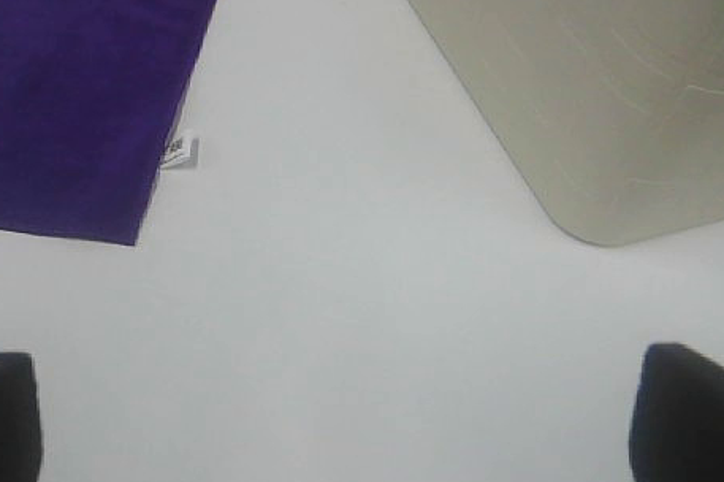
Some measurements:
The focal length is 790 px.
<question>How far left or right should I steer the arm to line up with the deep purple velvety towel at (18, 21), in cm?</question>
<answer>18.1 centimeters to the left.</answer>
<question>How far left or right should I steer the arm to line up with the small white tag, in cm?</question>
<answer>7.6 centimeters to the left.</answer>
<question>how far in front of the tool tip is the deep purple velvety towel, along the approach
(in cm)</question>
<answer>~38.8 centimeters.</answer>
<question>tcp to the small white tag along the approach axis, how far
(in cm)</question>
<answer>~31.6 centimeters.</answer>
